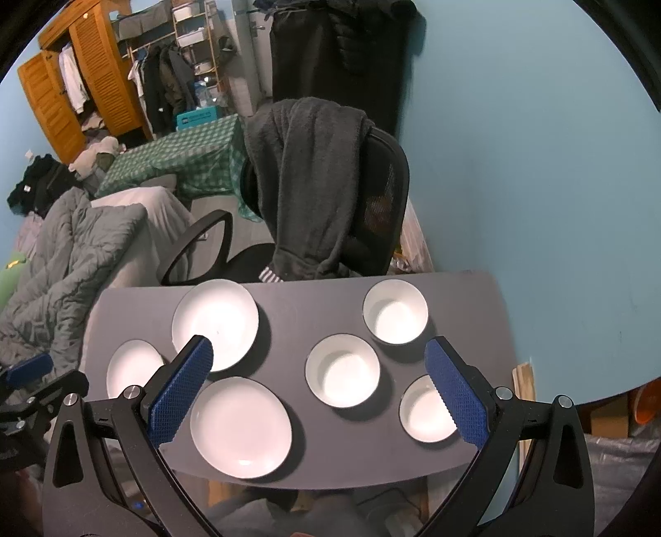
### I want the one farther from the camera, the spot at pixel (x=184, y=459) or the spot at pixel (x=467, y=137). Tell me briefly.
I'd go with the spot at pixel (x=467, y=137).

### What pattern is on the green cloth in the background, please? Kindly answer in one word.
Checkered

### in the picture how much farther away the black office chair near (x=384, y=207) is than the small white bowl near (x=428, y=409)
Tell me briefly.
About 0.127 m further away.

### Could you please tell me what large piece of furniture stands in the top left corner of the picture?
It is a wooden wardrobe with its door open.

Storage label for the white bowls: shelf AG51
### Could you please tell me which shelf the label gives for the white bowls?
The label gives shelf AG51 for the white bowls.

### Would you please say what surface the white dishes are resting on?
The white dishes are resting on a gray table.

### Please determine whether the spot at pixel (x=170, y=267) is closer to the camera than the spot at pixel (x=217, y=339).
No

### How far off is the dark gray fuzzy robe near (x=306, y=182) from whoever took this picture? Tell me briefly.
Close to 0.524 m.

